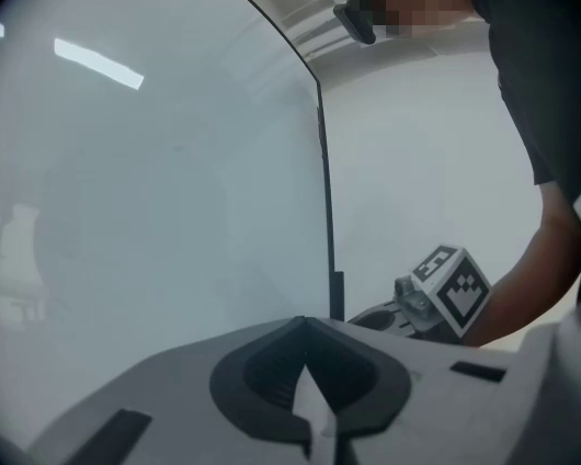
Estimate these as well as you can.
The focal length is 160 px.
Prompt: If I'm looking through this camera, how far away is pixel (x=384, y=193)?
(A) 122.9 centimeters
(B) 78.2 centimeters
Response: B

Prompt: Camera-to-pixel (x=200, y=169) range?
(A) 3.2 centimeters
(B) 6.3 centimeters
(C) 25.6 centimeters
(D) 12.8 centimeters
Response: D

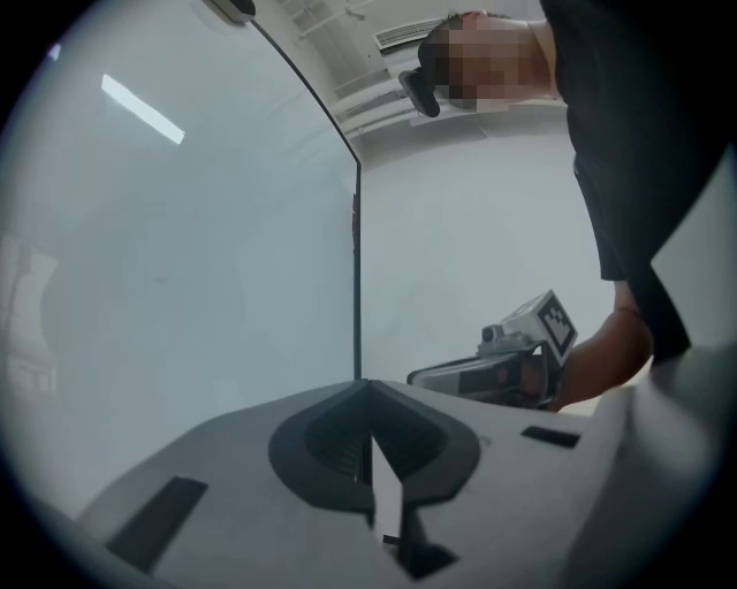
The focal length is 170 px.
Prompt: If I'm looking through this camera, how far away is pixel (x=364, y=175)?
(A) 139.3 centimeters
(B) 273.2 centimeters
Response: A

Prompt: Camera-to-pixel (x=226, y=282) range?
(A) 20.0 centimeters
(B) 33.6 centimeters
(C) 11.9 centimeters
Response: C

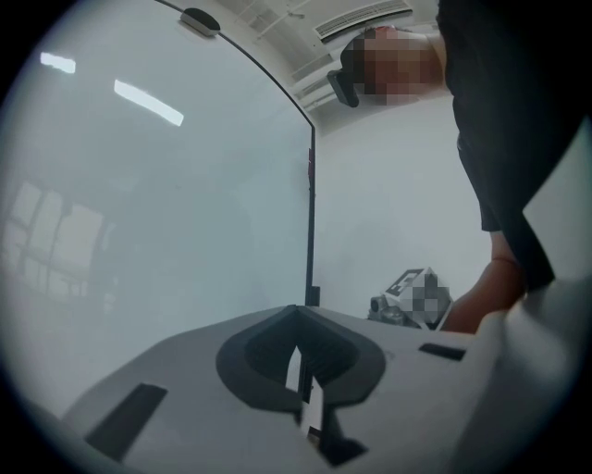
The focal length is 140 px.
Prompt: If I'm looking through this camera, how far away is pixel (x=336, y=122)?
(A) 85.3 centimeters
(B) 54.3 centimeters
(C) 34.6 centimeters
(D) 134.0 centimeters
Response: D

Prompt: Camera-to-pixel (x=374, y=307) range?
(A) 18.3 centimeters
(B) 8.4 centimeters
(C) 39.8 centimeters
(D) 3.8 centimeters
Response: A

